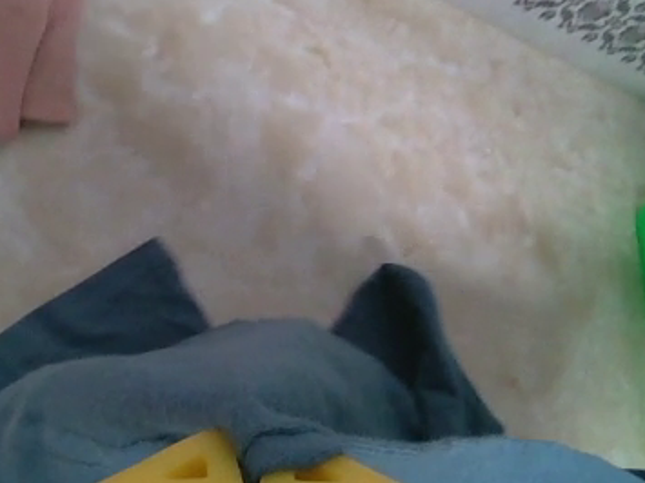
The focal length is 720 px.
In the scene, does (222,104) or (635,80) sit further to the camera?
(635,80)

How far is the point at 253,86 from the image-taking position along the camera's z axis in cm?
53.0

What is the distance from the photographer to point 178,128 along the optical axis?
0.485 m

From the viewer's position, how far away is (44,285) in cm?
40.8

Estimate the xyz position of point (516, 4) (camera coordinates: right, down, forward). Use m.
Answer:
(0.181, -0.223, 0.683)

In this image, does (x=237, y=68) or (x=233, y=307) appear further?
(x=237, y=68)

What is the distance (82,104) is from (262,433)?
1.331 feet

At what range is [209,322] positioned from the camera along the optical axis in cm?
46.5

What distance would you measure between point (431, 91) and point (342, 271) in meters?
0.202

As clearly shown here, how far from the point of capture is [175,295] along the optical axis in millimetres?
447

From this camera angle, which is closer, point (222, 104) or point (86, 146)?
point (86, 146)

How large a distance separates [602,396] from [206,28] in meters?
0.467

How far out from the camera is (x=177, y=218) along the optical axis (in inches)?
18.41

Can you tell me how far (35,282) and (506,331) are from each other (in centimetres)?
38.6

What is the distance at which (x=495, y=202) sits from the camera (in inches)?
25.51

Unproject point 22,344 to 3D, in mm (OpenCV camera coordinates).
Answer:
(-163, 56, 377)

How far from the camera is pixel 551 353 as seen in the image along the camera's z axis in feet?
2.106

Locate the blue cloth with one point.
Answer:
(224, 391)
